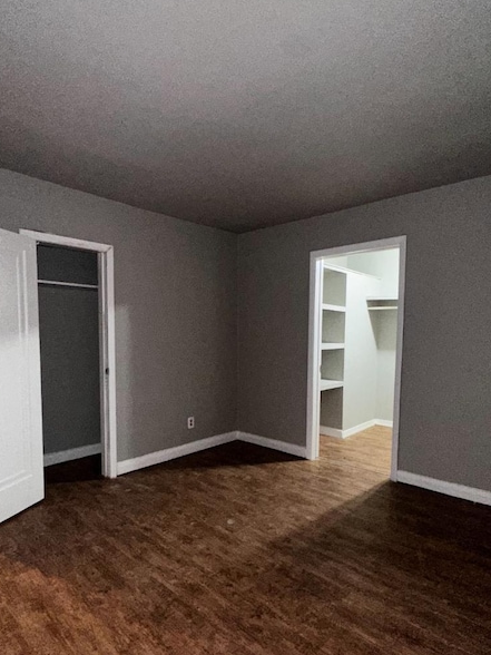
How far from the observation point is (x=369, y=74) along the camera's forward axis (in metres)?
1.97

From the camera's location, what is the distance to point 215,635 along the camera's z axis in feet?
5.67

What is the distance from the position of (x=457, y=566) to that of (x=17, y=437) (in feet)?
10.0

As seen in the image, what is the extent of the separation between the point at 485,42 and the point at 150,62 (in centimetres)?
139

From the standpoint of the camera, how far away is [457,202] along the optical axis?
3.44 metres

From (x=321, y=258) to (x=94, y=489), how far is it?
3.10 m

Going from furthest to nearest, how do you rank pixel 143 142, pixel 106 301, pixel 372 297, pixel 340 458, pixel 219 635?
pixel 372 297, pixel 340 458, pixel 106 301, pixel 143 142, pixel 219 635

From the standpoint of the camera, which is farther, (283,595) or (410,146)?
(410,146)

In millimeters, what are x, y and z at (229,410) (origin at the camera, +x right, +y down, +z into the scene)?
(-199, 1044, 4948)

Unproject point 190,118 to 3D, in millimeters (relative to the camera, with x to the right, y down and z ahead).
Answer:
(-305, -1131, 2334)

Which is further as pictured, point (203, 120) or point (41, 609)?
point (203, 120)

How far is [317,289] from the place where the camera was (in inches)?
170

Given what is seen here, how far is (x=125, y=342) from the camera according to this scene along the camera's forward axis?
151 inches

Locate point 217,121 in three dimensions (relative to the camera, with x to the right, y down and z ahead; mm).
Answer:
(-160, -1129, 2372)

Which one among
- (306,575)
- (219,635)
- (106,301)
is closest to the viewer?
(219,635)

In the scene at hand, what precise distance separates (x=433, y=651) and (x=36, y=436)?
2876 mm

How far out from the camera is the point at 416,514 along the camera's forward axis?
9.93ft

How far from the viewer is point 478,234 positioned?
132 inches

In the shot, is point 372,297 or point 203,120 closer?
point 203,120

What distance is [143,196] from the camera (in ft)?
11.9

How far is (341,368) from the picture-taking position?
5199mm

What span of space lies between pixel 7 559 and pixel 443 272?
3.78 metres

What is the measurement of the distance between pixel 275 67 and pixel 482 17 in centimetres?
79
